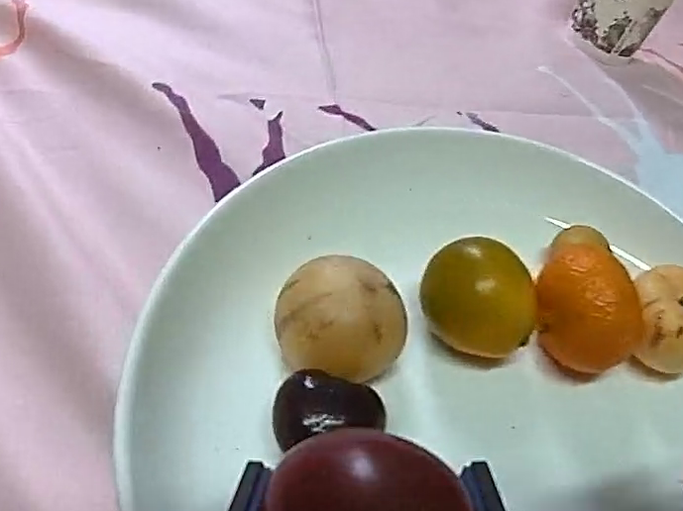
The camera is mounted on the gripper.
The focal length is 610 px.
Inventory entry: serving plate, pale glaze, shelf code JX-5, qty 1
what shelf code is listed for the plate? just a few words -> JX-5
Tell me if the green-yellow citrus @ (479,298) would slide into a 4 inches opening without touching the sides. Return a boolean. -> true
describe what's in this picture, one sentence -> Several small fruits in tan, green, orange and dark colors sit on a pale plate over a pink patterned cloth, with a dark red round item at the gripper.
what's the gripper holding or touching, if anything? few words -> a dark red round object
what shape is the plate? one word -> Round
